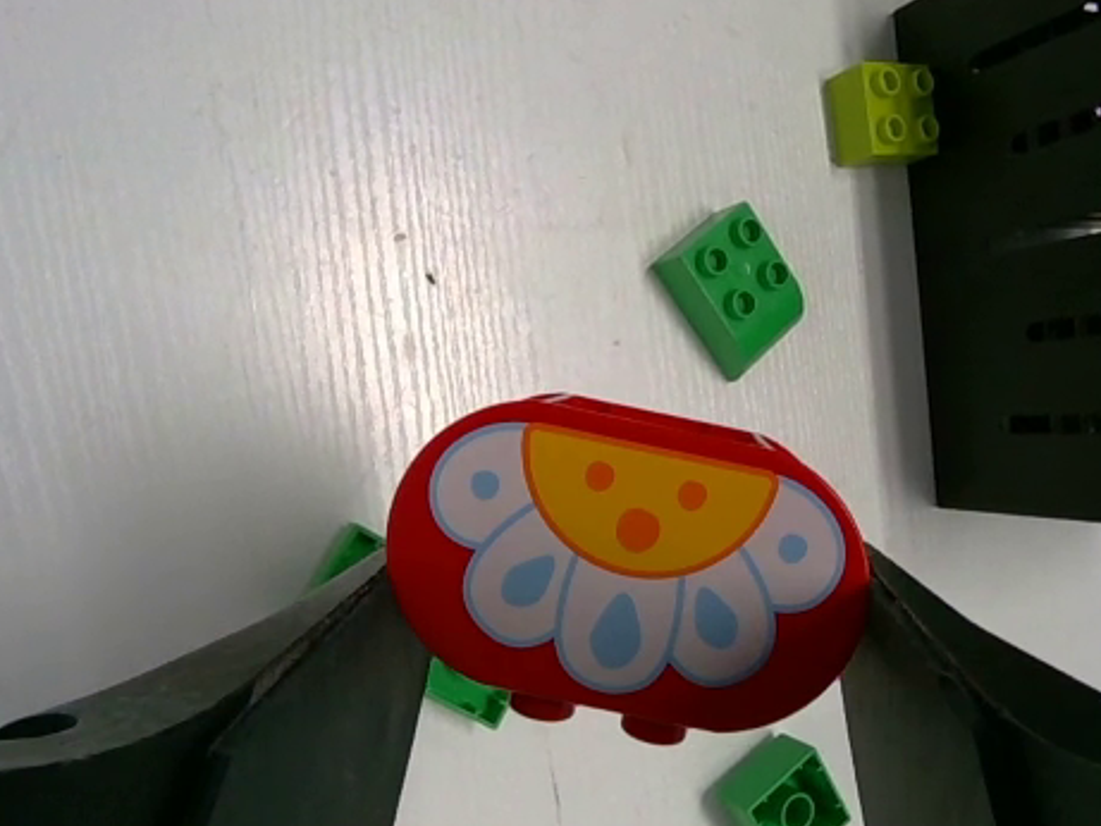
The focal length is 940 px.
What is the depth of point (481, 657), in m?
0.12
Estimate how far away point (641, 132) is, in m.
0.30
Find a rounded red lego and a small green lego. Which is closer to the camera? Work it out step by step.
Rounded red lego: at (643, 566), depth ≈ 12.1 cm
Small green lego: at (877, 101), depth ≈ 32.1 cm
Compare the depths: 12.1 < 32.1
Answer: rounded red lego
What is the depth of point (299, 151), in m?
0.25
